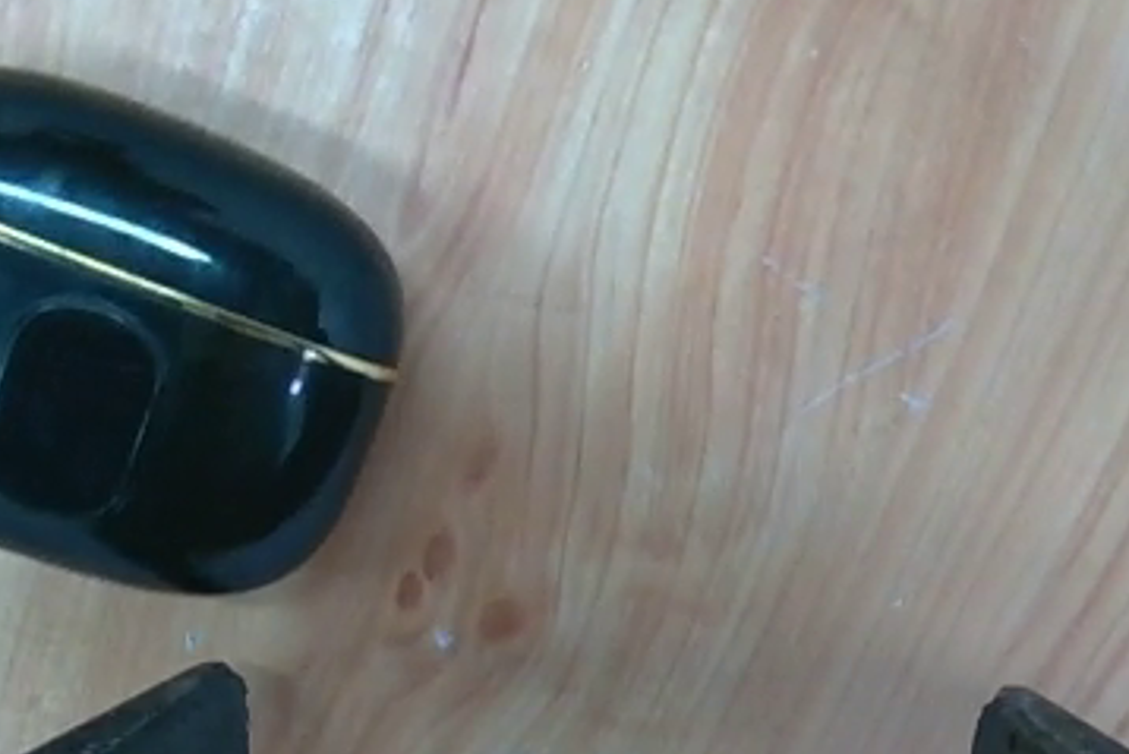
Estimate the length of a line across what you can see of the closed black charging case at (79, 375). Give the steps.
Actual size: about 4.3 cm
Endpoints: (18, 550), (171, 118)
Apparent size = sqrt((171 - 18)^2 + (550 - 118)^2) = 458 px
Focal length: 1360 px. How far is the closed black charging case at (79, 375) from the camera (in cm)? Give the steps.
Depth = focal length * actual size / apparent size = 1360 * 4.3 / 458 = 12.8 cm
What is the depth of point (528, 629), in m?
0.16
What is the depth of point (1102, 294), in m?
0.17
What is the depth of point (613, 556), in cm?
16.2
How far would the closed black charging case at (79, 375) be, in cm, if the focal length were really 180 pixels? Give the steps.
Depth = focal length * actual size / apparent size = 180 * 4.3 / 458 = 1.7 cm
